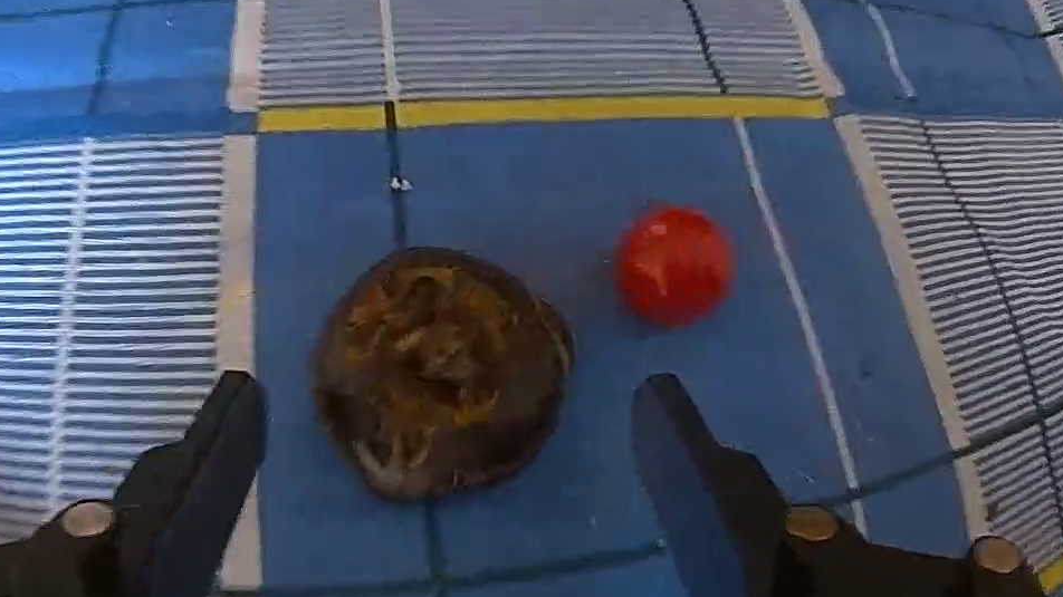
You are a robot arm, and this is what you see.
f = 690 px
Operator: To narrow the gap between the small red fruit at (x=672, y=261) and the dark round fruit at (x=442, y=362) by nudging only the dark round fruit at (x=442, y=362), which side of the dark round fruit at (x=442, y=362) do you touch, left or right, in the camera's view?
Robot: Left
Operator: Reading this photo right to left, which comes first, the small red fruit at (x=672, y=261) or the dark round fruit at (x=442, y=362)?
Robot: The small red fruit
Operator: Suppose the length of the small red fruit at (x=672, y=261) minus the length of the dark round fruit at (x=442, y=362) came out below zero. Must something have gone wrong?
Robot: No
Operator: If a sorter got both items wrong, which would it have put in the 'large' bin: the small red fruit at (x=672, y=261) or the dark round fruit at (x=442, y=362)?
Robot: The small red fruit
